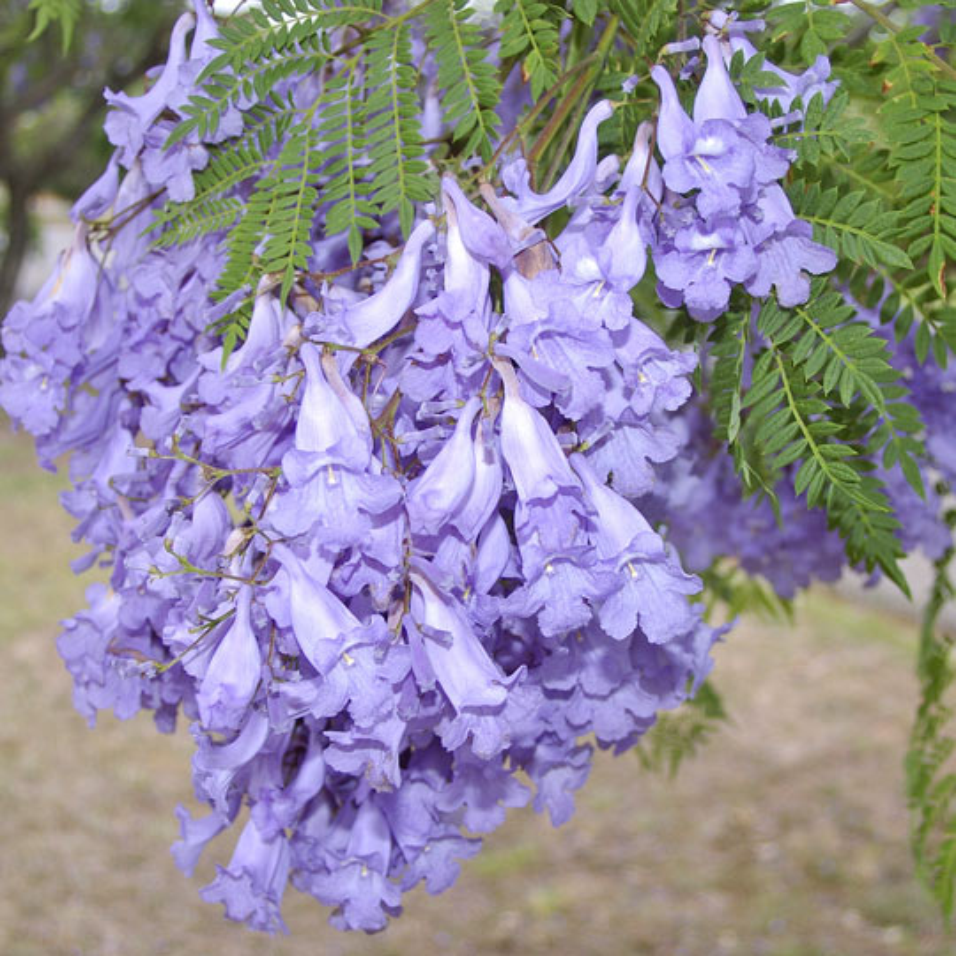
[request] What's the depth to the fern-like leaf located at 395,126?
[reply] about 53.3 cm
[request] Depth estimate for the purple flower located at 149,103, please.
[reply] about 56.6 cm
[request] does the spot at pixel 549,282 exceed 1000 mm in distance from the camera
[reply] no
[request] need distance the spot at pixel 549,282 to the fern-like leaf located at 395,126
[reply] about 7.9 cm
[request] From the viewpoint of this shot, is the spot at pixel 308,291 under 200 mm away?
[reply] no
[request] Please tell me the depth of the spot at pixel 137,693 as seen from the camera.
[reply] about 59.1 cm
